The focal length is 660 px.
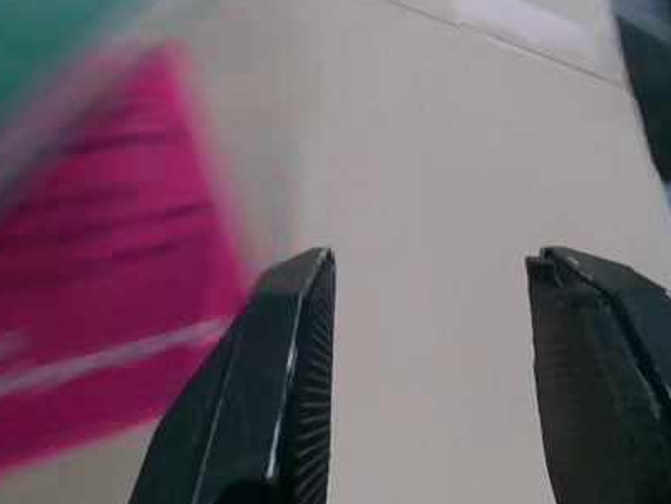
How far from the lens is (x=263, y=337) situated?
7.1 cm

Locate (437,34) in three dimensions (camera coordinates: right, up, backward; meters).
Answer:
(0.045, 0.097, -0.285)

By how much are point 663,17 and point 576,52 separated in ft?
1.836

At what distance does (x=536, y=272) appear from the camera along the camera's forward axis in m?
0.093

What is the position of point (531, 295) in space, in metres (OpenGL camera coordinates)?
(0.028, -0.006, -0.094)

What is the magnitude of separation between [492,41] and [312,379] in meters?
0.270

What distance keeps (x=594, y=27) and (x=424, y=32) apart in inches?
5.47

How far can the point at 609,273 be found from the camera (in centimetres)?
7.8

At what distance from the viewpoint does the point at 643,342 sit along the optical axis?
6.5 cm

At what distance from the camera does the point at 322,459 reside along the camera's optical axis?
7.3 centimetres

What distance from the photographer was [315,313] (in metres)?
0.078

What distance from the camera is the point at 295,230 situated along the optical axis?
0.643 feet

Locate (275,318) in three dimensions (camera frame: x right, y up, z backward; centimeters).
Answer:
(-0.7, -0.7, -7.3)

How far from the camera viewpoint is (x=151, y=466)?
2.49 inches

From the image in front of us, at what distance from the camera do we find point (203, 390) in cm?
6.7
